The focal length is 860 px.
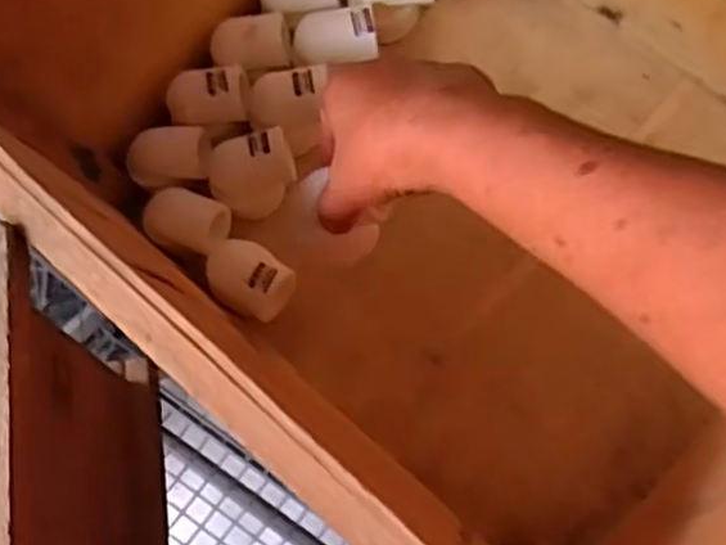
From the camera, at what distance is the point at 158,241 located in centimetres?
54.6

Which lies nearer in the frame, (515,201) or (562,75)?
(515,201)

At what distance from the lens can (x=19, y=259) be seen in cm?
33.4

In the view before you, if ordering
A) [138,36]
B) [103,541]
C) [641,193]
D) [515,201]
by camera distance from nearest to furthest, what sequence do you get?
[641,193] → [515,201] → [103,541] → [138,36]

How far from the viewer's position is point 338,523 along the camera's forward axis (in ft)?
0.965

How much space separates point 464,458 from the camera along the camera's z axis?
1.752 ft

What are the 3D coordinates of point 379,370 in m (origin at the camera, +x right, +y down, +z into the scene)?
(0.010, 0.062, 0.549)

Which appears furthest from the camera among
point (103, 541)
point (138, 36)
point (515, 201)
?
point (138, 36)

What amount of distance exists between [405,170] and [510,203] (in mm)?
56

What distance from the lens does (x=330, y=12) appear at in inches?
21.53

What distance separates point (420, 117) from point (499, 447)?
0.867ft

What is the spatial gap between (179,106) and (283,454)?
320 mm

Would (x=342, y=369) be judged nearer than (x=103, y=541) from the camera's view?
No

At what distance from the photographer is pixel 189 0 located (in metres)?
0.547

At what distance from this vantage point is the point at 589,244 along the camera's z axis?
0.915ft

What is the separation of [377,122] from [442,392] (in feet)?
0.780

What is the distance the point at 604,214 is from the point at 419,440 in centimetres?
29.8

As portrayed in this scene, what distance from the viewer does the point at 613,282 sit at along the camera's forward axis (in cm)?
27.3

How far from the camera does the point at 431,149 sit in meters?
0.327

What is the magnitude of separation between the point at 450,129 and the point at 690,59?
294 millimetres

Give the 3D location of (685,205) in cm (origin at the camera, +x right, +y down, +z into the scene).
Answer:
(9.2, -1.9, 25.4)

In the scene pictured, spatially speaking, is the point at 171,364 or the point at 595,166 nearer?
the point at 595,166

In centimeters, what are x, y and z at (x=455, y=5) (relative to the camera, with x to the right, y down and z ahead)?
(6.3, -18.3, 60.0)
